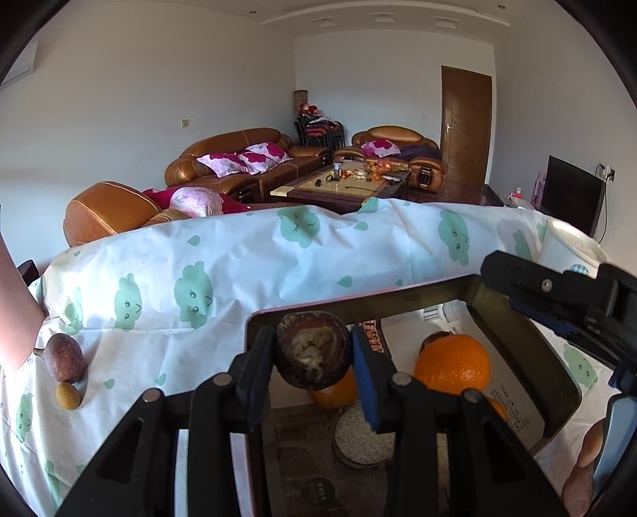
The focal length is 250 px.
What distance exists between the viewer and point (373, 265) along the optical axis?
22.6cm

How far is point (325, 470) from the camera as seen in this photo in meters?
0.106

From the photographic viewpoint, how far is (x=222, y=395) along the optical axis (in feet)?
0.228

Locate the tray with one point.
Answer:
[557, 374]

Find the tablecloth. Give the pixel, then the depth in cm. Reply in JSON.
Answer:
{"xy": [239, 278], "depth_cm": 22.3}

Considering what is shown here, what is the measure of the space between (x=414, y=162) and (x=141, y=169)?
3.187 m

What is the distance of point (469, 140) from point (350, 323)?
442.1cm

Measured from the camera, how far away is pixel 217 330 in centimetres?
19.8

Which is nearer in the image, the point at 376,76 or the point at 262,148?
the point at 262,148

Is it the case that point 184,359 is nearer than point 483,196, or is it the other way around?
point 184,359

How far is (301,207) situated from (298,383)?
0.662ft

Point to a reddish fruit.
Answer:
(64,358)

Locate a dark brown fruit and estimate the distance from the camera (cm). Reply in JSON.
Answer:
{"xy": [313, 350], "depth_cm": 10.0}

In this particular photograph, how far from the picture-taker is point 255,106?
114.60 inches

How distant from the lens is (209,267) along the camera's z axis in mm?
219

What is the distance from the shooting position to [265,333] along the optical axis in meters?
0.109

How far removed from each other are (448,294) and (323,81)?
4.653 m

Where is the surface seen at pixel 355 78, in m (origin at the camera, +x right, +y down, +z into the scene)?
(0.746, -3.306, 3.128)

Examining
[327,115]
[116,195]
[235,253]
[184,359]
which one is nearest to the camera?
[184,359]

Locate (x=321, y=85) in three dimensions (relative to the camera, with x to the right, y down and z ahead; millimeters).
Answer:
(171, -3328, 3414)

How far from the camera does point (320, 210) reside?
261 millimetres
